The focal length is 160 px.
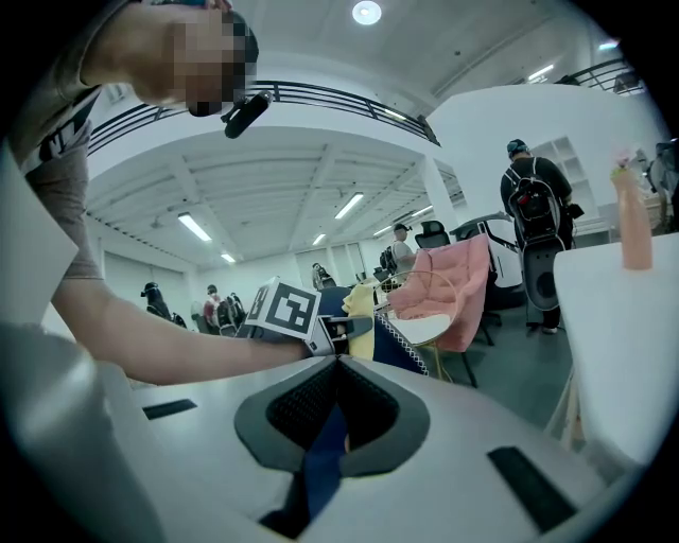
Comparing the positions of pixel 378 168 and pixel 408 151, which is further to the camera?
pixel 378 168

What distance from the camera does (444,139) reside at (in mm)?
2339

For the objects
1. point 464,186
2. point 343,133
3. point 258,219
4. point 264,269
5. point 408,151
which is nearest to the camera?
point 343,133

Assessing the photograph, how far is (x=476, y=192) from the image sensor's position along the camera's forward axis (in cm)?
214.5

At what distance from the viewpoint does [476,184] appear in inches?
82.47

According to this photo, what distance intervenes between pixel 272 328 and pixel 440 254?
141.9cm

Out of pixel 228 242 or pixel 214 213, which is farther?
pixel 228 242

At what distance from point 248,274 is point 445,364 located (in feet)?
17.67

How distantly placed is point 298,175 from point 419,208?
4183mm

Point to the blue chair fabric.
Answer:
(321, 455)

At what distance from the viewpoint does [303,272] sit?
5.39 meters

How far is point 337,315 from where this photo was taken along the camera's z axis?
318 mm

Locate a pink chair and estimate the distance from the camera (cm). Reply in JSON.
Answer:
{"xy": [455, 281], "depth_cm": 106.4}

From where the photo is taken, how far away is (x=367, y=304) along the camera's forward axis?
10.90 inches

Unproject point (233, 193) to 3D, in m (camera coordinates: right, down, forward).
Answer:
(-1.752, -1.338, 2.217)

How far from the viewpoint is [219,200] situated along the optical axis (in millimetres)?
2185

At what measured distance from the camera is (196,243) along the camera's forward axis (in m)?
3.24

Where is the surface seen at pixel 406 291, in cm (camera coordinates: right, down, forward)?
(52.0, 13.3, 117.4)

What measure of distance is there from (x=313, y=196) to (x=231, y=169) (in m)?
1.47
